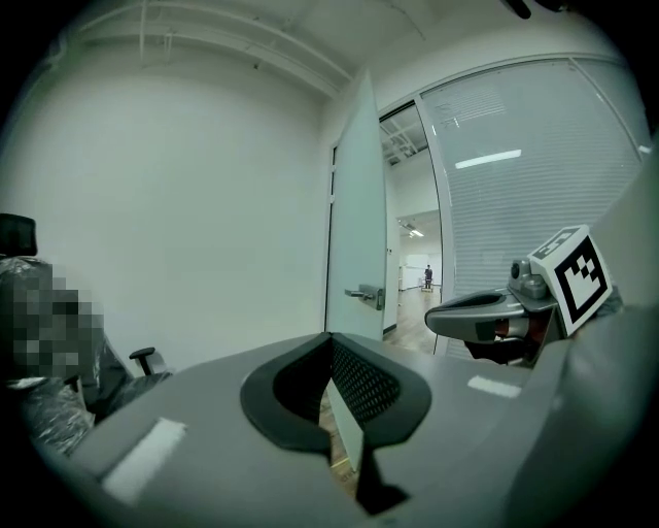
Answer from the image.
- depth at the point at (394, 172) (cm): 269.1
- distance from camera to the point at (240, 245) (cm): 97.2
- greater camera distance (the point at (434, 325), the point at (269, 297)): point at (269, 297)
